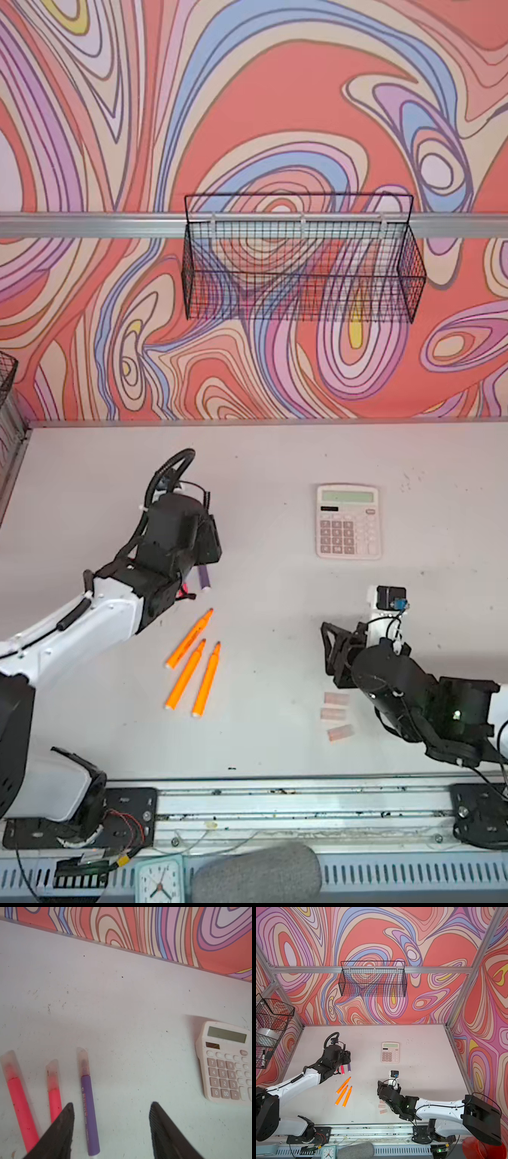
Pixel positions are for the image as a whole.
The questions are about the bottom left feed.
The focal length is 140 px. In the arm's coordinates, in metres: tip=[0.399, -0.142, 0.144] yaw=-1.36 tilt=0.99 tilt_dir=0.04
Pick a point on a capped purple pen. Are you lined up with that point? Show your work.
Capped purple pen: at (89, 1109)
Going straight down, the gripper lands at: (88, 1113)
Error right in the image ~ 0.000 m
Error up in the image ~ 0.004 m
Image right, in the arm's axes = (cos(yaw), sin(yaw)) = (cos(-1.36), sin(-1.36)) = (0.209, -0.978)
Image up, in the arm's axes = (-sin(yaw), cos(yaw)) = (0.978, 0.209)
Move = error right * image right + error up * image up = 0.000 * (0.209, -0.978) + 0.004 * (0.978, 0.209) = (0.004, 0.001) m
Target = tip + move = (0.399, -0.142) + (0.004, 0.001) = (0.403, -0.141) m
Distance to move = sqrt(0.004**2 + 0.001**2) = 0.004 m
Lined up (within 0.02 m)? 0.004 < 0.02, so yes
